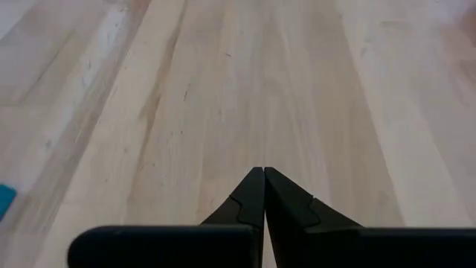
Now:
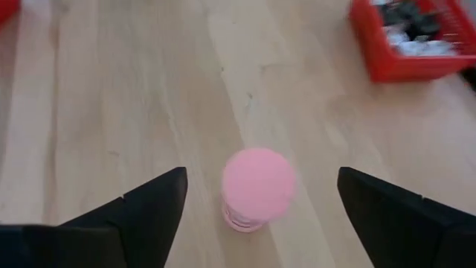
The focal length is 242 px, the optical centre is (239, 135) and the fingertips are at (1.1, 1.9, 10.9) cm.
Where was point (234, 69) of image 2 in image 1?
[353, 18]
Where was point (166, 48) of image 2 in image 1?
out of view
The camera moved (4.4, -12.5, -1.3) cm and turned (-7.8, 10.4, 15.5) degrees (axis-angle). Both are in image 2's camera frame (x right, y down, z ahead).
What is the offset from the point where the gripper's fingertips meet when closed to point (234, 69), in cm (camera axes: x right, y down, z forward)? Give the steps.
In image 1: (353, 18)
Lens distortion: small
With the camera's turn undone = (353, 18) rotated by (7.8, -10.4, -15.5) degrees = (271, -39)
Disparity in y = -39 - 69 = -108 px
Pixels from centre = -39 - 135 = -174 px
Depth = (focal length * move down - pixels from centre * move ahead) / disparity = (242 * (-12.5) - (-174) * (-1.3)) / (-108) = (-3025 - 226.2) / (-108) = -3251.2 / (-108) = 30.1 cm
Right of the camera = (x - centre x) * depth / focal length = (234 - 239) * 30.1 / 242 = -0.6 cm
Down from the camera = (y - centre y) * depth / focal length = (69 - 135) * 30.1 / 242 = -8.2 cm
Offset = (right, down, depth) - fingertips = (-0.6, -8.2, 30.1) - (1.1, 1.9, 10.9) = (-1.7, -10.1, 19.2) cm
Between the fingers? no
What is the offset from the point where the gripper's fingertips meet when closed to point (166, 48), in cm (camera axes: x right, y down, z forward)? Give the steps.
In image 1: out of view, so can't triangulate
Depth by eye ≈ 30.6 cm
Right of the camera = (x - centre x) * depth / focal length = (166 - 239) * 30.6 / 242 = -9.2 cm
Down from the camera = (y - centre y) * depth / focal length = (48 - 135) * 30.6 / 242 = -11.0 cm
Offset = (right, down, depth) - fingertips = (-9.2, -11.0, 30.6) - (1.1, 1.9, 10.9) = (-10.3, -12.9, 19.7) cm
Between the fingers? no
